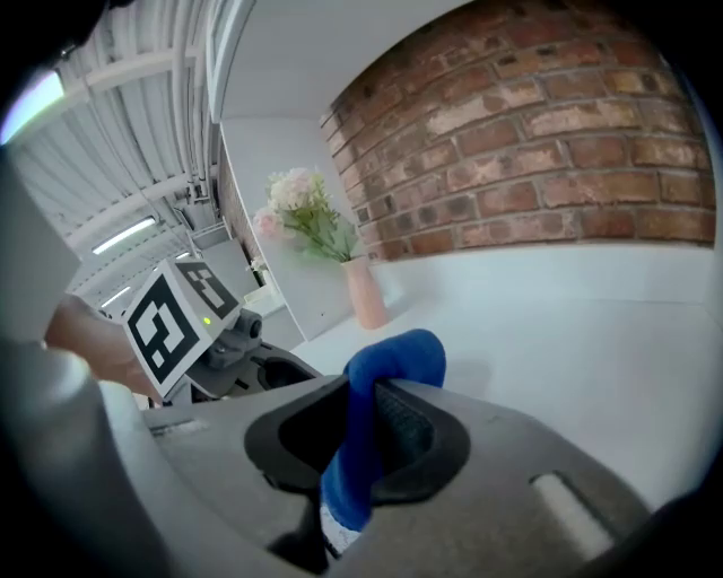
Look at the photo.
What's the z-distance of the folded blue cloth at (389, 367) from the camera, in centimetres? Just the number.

10.2

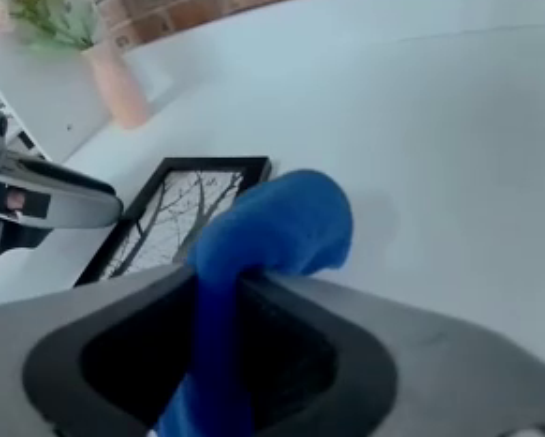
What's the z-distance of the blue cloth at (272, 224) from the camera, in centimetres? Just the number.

11.7

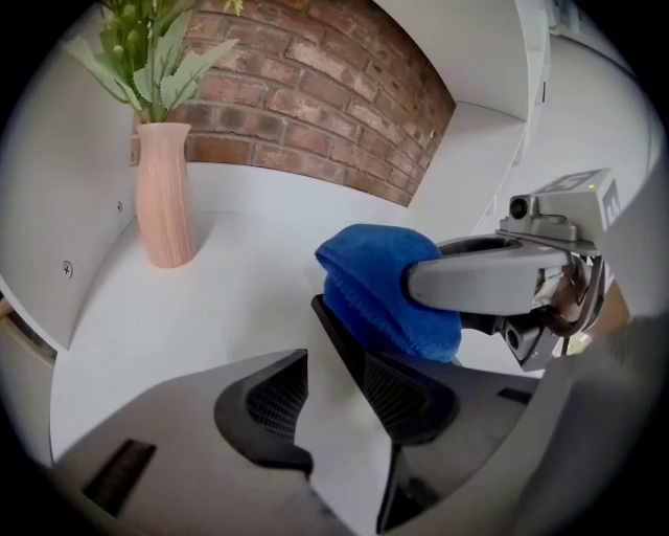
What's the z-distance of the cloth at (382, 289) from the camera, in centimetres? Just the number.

8.3

